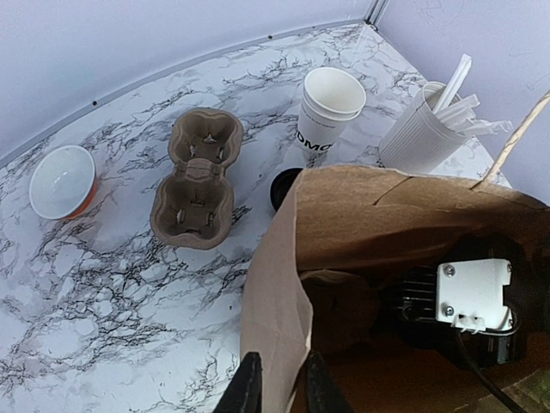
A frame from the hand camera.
fingertip-to-small bowl located at (64, 181) lateral offset ... Left 13.2 inches
forward reach from the gripper tips to the small bowl located at (64, 181) ... 11.2 inches
